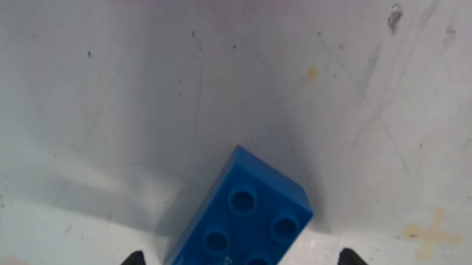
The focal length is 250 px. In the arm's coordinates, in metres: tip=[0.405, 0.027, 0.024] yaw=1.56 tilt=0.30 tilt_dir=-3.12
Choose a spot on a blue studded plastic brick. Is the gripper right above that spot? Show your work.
Blue studded plastic brick: pixel (232, 244)
Where the gripper would land: (242, 253)
Error right in the image ≈ -0.003 m
Error up in the image ≈ 0.008 m
Image right, in the arm's axes = (cos(yaw), sin(yaw)) = (cos(1.56), sin(1.56)) = (0.011, 1.000)
Image up, in the arm's axes = (-sin(yaw), cos(yaw)) = (-1.000, 0.011)
Move = error right × image right + error up × image up = -0.003 × (0.011, 1.000) + 0.008 × (-1.000, 0.011) = (-0.008, -0.003) m
Goal = tip + move = (0.405, 0.027) + (-0.008, -0.003) = (0.397, 0.024) m
Length of the move = √((-0.008)² + (-0.003)²) = 0.009 m
Lined up (within 0.02 m)? 0.009 < 0.02, so yes
